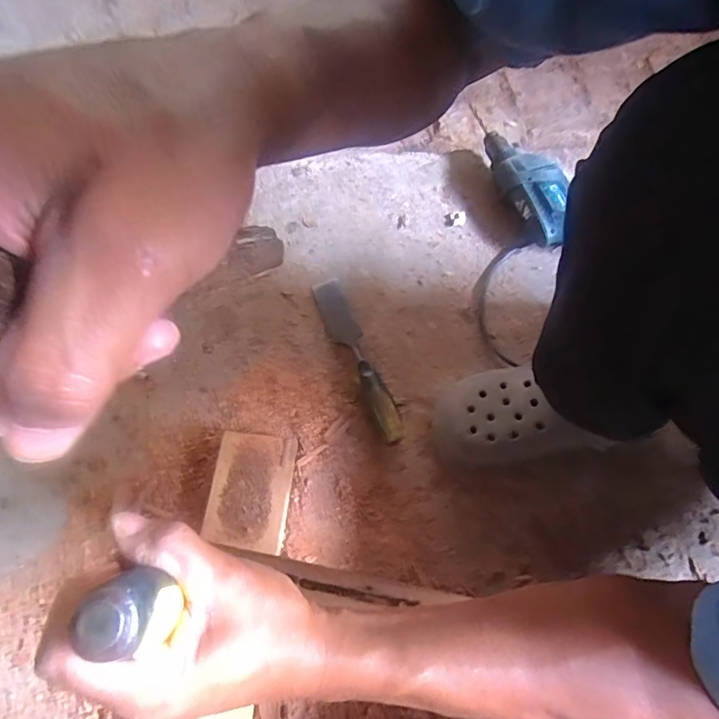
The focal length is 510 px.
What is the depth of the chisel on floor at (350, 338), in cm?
62.1
